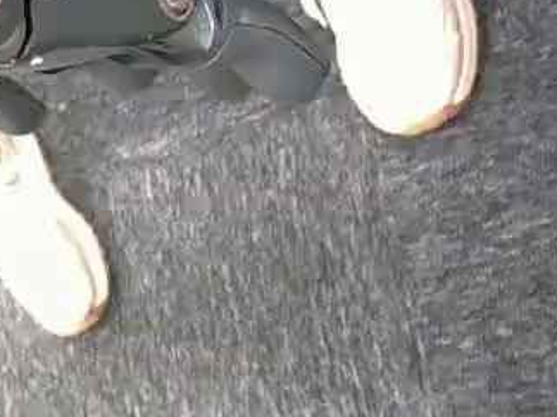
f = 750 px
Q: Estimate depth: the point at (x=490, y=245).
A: 58.2 cm
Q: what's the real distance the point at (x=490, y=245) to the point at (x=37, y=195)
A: 40.4 cm
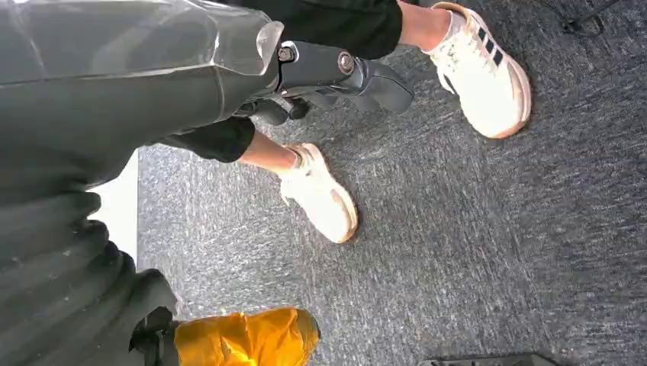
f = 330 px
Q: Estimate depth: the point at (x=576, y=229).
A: 46.2 cm
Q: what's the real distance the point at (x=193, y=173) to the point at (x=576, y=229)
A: 100.4 cm
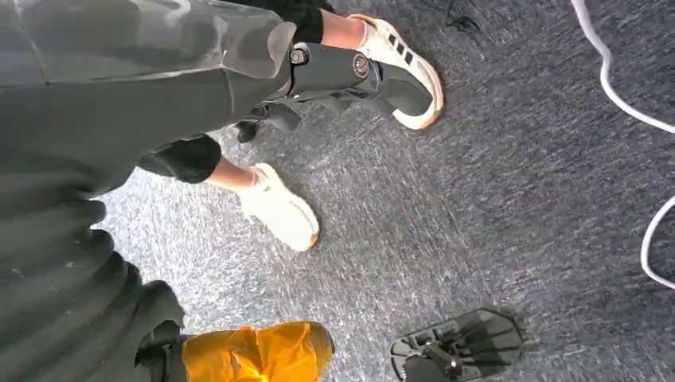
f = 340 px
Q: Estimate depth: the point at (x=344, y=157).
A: 72.3 cm
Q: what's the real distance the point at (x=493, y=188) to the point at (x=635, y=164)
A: 18.5 cm
